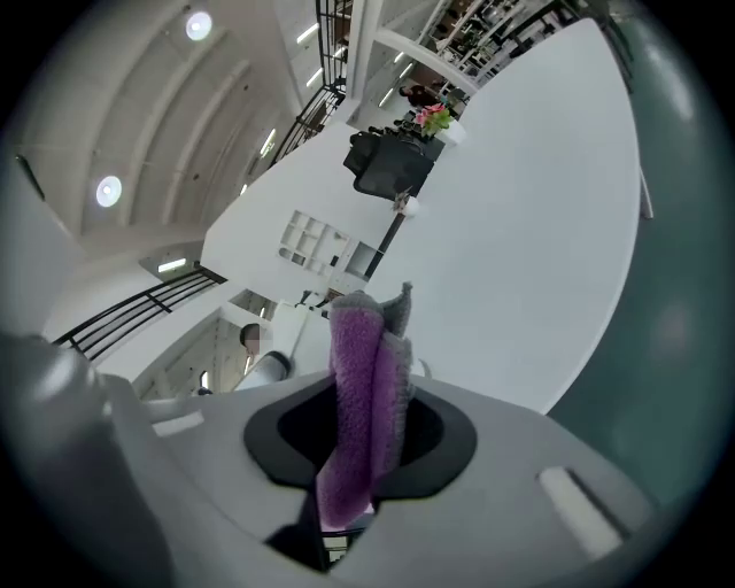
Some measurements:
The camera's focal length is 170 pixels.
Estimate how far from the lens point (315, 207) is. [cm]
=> Approx. 312.2 centimetres
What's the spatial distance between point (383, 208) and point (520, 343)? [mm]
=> Approx. 3631 millimetres
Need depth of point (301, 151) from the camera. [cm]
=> Approx. 280.9 centimetres
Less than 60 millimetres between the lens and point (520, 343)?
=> No
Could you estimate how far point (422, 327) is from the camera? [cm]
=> Approx. 27.6 centimetres
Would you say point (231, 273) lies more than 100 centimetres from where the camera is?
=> Yes
